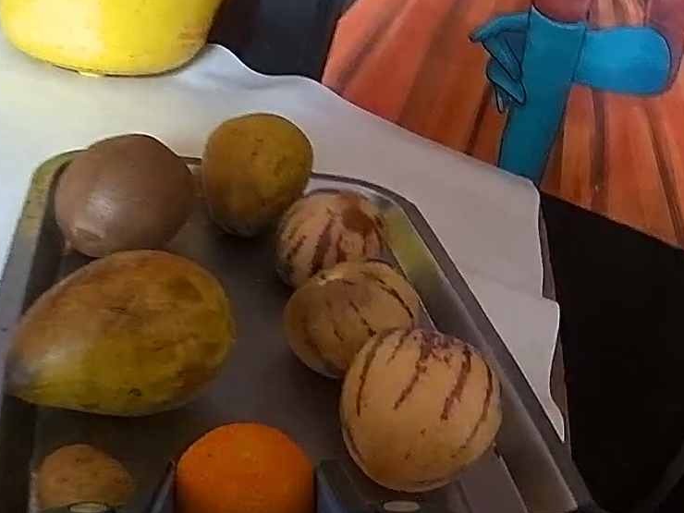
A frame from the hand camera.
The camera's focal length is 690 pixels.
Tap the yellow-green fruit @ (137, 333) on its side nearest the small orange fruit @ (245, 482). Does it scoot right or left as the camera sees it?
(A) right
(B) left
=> B
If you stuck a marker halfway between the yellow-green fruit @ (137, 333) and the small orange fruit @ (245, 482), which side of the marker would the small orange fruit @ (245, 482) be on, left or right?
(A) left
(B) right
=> B
